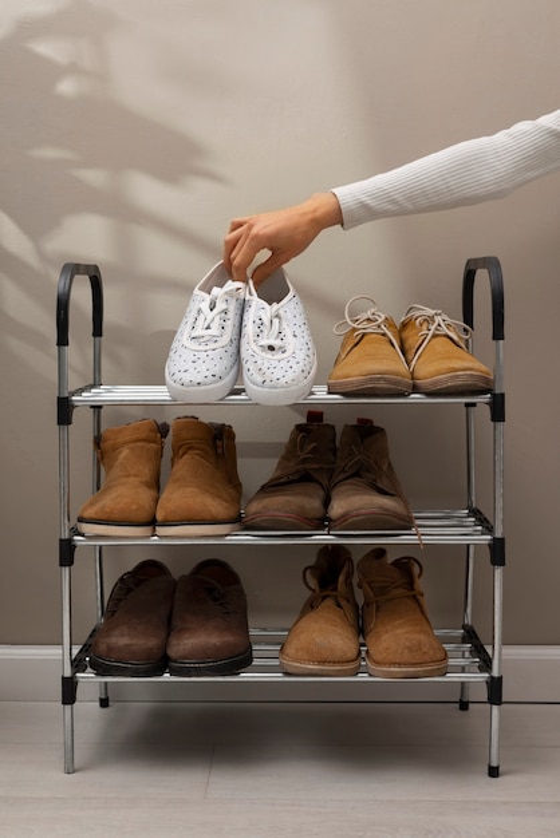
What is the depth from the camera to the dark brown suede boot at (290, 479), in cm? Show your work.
Edge pixels: (309, 413), (288, 531)
Actual span across the view ≈ 21.6 cm
Apparent span = √((309 − 288)² + (531 − 413)²) = 120 px
Focal length ≈ 1010 px
Depth = focal length × actual span ÷ apparent span = 1010 × 21.6 ÷ 120 = 181.8 cm
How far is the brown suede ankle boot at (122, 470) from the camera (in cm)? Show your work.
Edge pixels: (133, 422), (116, 537)
Actual span across the view ≈ 20.5 cm
Apparent span = √((133 − 116)² + (537 − 422)²) = 116 px
Depth = focal length × actual span ÷ apparent span = 1010 × 20.5 ÷ 116 = 178.5 cm
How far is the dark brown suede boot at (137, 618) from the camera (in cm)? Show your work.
Edge pixels: (143, 560), (130, 677)
Actual span across the view ≈ 20.2 cm
Apparent span = √((143 − 130)² + (677 − 560)²) = 118 px
Depth = focal length × actual span ÷ apparent span = 1010 × 20.2 ÷ 118 = 172.9 cm
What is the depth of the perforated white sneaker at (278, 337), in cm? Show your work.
Edge pixels: (280, 268), (279, 405)
Actual span across the view ≈ 22.0 cm
Apparent span = √((280 − 279)² + (405 − 268)²) = 137 px
Depth = focal length × actual span ÷ apparent span = 1010 × 22.0 ÷ 137 = 162.2 cm
